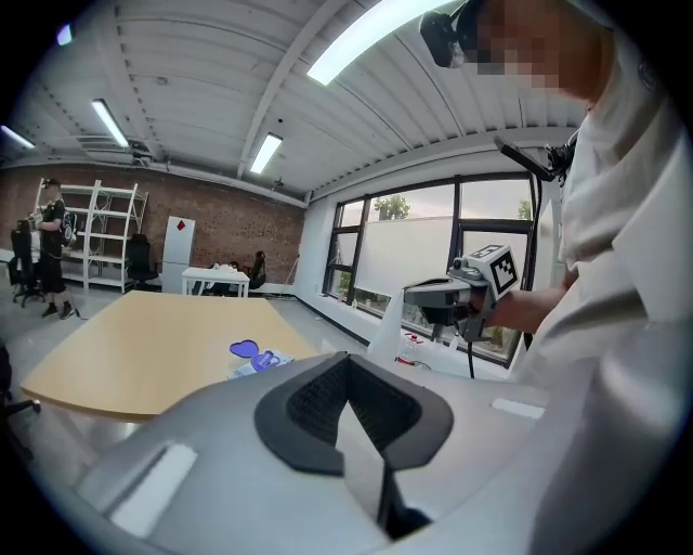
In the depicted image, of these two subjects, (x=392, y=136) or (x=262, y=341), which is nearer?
(x=262, y=341)

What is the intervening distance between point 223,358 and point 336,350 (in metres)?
1.896

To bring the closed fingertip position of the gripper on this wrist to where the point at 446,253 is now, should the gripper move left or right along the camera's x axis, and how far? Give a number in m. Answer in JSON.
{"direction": "right", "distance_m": 1.340}

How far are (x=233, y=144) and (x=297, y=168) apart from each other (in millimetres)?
1324

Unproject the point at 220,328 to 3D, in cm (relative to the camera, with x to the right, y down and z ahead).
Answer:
(-58.9, 25.4, 63.5)

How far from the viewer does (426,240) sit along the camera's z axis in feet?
7.303

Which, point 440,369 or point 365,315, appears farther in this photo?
point 365,315

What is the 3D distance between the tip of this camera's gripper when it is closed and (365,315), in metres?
2.702

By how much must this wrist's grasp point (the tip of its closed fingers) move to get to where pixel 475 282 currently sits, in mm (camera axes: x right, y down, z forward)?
(190, -42, 101)

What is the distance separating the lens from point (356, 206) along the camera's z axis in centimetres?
350.1

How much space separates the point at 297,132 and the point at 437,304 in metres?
2.828

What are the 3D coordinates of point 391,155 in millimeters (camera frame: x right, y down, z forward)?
(709, -1873, 2180)

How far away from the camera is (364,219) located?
10.344 ft

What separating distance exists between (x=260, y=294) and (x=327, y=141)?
12.408 ft

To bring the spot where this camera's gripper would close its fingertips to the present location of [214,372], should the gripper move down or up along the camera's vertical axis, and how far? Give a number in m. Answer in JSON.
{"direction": "down", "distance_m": 0.251}

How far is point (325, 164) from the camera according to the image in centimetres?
271.2

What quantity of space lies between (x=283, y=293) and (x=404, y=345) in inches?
144.25

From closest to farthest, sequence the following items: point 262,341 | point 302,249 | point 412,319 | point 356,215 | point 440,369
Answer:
point 262,341
point 440,369
point 412,319
point 356,215
point 302,249

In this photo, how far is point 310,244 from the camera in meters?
4.163

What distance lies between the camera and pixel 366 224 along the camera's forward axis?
315.1 cm

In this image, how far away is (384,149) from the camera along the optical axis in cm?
205.1

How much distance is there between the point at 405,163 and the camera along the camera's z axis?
2.016 metres

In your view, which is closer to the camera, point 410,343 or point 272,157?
point 410,343

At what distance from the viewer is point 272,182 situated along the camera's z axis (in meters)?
3.675

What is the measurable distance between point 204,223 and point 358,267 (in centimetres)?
364.9

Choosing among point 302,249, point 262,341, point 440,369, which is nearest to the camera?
point 262,341

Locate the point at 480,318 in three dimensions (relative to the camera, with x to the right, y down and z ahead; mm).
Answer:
(210, 68, 210)
